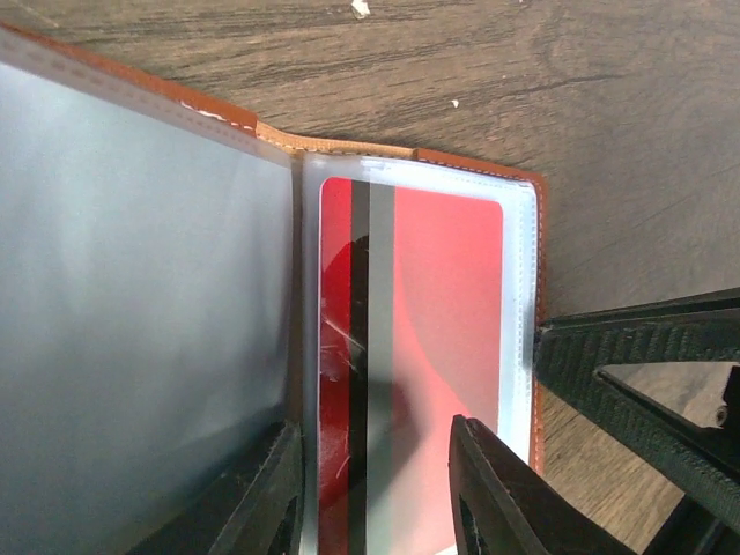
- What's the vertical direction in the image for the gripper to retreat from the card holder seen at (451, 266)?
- down
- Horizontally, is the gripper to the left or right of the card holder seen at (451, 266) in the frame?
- left
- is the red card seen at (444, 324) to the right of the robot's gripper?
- yes
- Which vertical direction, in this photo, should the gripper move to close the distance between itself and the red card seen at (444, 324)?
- up
